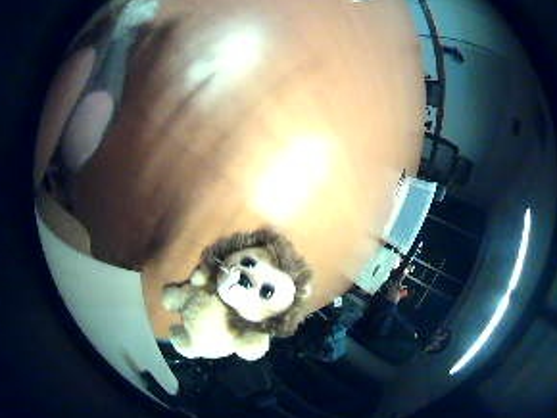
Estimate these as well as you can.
Estimate how far point [231, 223] lies from point [241, 282] in the physical scene.
A) 0.022 m
B) 0.084 m
C) 0.035 m
D) 0.054 m
D) 0.054 m
What depth would a depth sensor at the camera report for point [241, 282]?
A) 0.044 m
B) 0.097 m
B) 0.097 m
Which is further into the scene, point [231, 223] or point [363, 261]?
A) point [231, 223]
B) point [363, 261]
B) point [363, 261]
How far do you reckon point [363, 261] is from point [208, 160]?
A) 2.801 m
B) 1.279 m
C) 1.893 m
D) 0.864 m
D) 0.864 m
How far off is point [208, 160] from whoever took this picture?
A) 0.056 m
B) 0.093 m
C) 0.020 m
D) 0.033 m
B) 0.093 m
Distance of point [264, 202] from the lens?
A) 0.274 m
B) 0.140 m
B) 0.140 m
What distance separates point [331, 277] from the camera?
A) 0.123 m
B) 0.425 m
C) 0.229 m
B) 0.425 m
What distance is there between point [331, 277] and point [196, 133]?
A) 2.152 m
B) 0.488 m
C) 4.521 m
D) 1.024 m
B) 0.488 m
